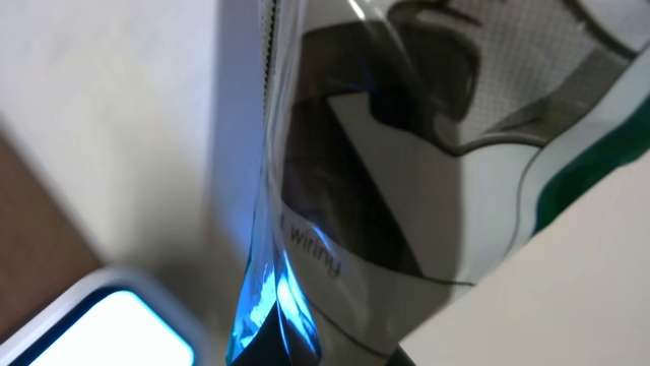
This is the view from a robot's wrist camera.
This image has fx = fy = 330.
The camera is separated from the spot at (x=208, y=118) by 183 mm.
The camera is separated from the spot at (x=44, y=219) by 221 mm.
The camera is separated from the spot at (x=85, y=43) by 186 mm.
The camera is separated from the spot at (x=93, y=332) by 151 mm.
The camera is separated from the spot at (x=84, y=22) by 181 mm.
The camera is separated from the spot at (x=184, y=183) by 203 mm.
